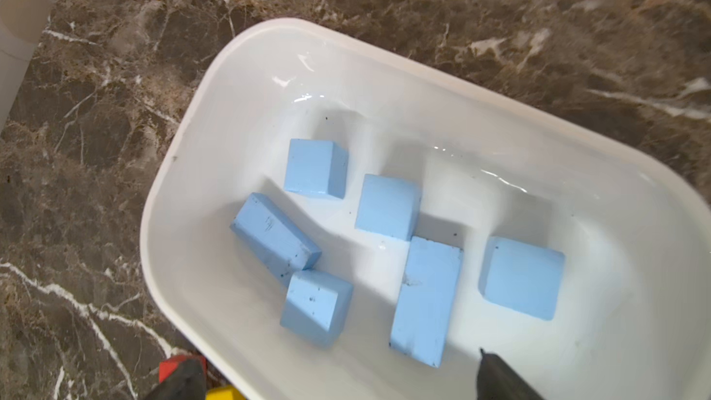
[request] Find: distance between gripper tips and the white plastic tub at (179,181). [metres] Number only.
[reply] 0.15
